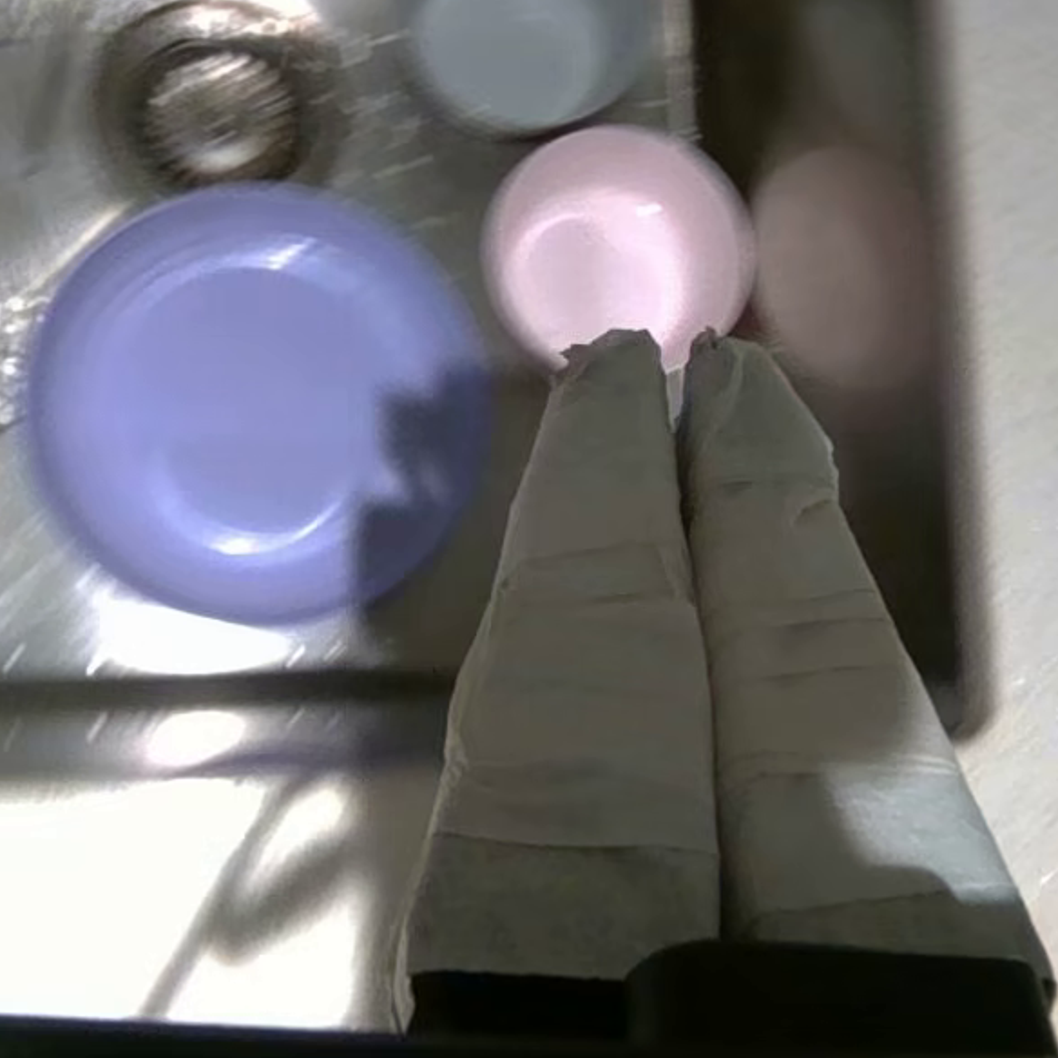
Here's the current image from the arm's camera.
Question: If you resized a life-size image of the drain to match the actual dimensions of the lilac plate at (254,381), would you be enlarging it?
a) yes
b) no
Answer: a) yes

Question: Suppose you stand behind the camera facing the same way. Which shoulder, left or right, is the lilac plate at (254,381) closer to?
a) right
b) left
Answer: b) left

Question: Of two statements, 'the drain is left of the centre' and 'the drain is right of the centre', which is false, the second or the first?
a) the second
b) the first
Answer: a) the second

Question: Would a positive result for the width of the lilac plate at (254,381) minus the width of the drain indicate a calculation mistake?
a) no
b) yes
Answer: a) no

